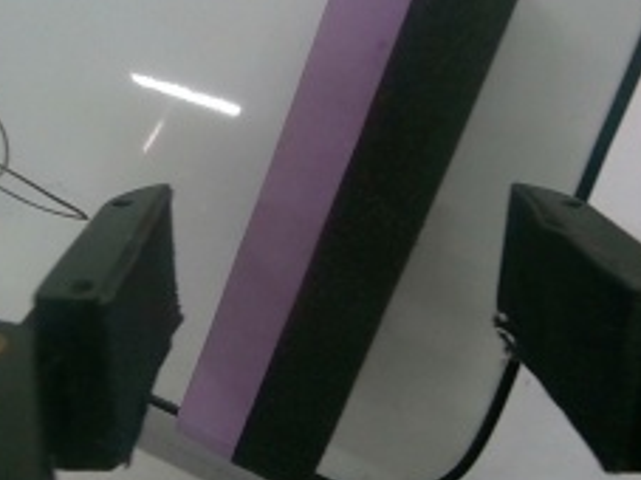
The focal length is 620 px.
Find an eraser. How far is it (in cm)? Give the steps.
Position in the image: (365, 165)
Edges: (276, 148), (428, 210)
Apparent size = √((428 - 276)² + (210 - 148)²) = 164 px
Actual size ≈ 3.2 cm
Depth = focal length × actual size / apparent size = 620 × 3.2 / 164 = 12.1 cm
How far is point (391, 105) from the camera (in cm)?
11.5
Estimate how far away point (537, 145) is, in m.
0.14
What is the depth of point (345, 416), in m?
0.16
